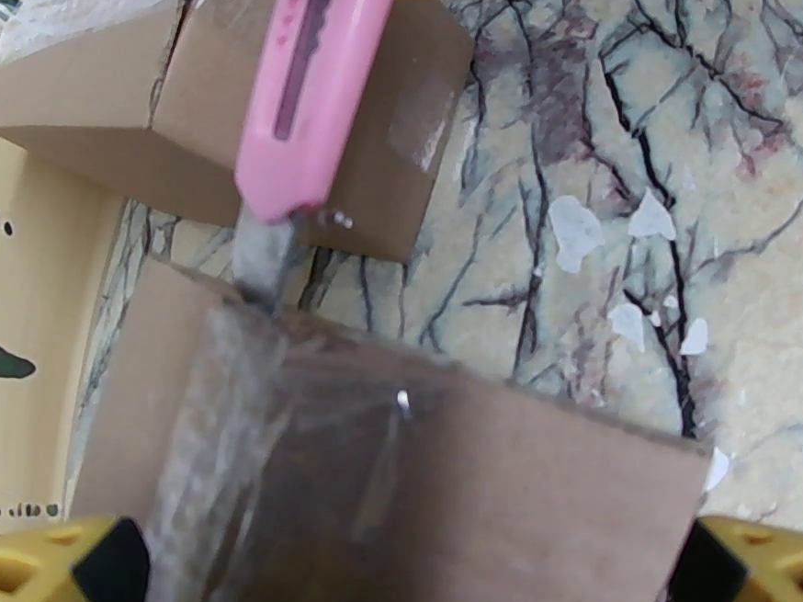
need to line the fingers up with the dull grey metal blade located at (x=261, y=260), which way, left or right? Easy: left.
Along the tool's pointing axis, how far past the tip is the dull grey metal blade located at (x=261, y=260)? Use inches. Looks like 1.9 in.
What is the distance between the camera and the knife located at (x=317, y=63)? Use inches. Estimated at 4.2 in.
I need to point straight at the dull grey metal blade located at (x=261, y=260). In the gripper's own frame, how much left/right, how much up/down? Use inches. Aligning the claw with the dull grey metal blade located at (x=261, y=260) in the tool frame takes 0.9 in left and 1.0 in up.
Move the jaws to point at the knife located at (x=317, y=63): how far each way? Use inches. 0.4 in left and 2.6 in up, then it's aligned.
